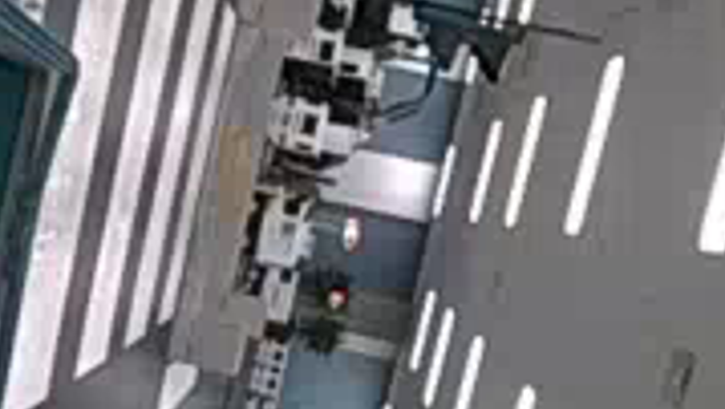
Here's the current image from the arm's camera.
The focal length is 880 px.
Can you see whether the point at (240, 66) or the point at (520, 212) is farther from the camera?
point at (520, 212)
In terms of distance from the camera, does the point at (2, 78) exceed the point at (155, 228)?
no
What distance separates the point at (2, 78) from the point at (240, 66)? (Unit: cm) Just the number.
649
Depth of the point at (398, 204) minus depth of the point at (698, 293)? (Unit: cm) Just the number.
1100
